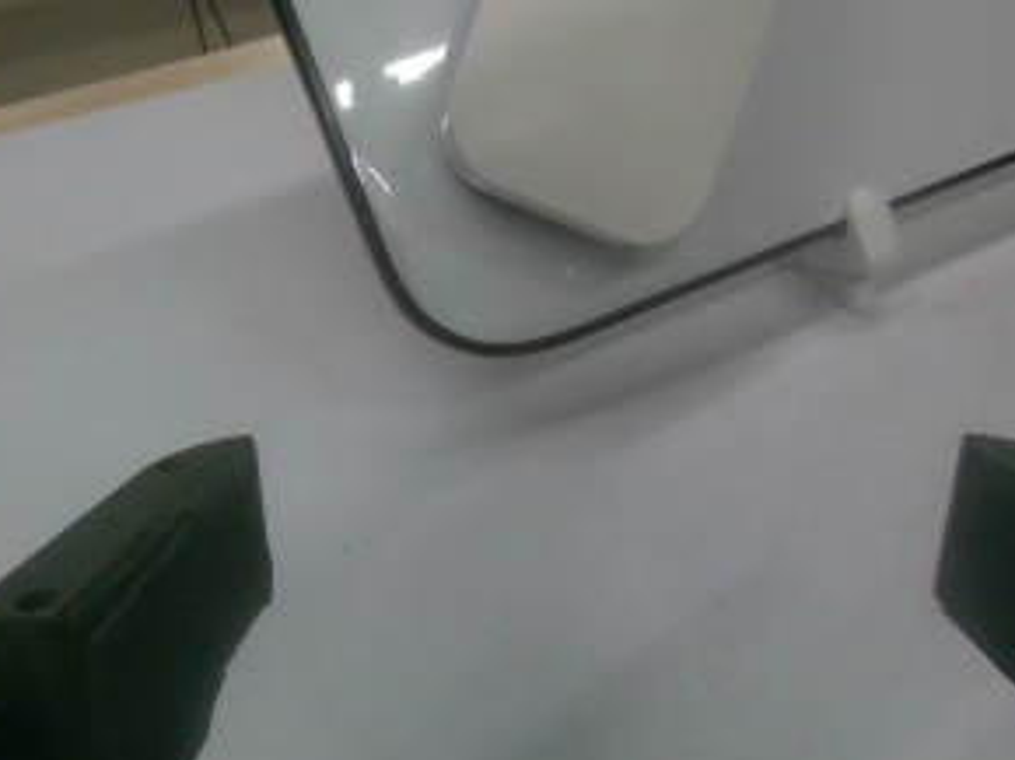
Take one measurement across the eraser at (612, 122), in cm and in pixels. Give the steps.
Actual size ≈ 7.1 cm
Edges: (446, 122), (736, 122)
Size in pixels = 736 - 446 = 290 px
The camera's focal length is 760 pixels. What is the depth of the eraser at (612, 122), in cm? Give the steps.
Distance = focal length · actual size / size in pixels = 760 · 7.1 / 290 = 18.6 cm
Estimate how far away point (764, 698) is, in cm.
15.7
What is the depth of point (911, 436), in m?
0.196
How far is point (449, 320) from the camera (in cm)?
18.0
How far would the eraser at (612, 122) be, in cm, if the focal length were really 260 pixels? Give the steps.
Distance = focal length · actual size / size in pixels = 260 · 7.1 / 290 = 6.4 cm
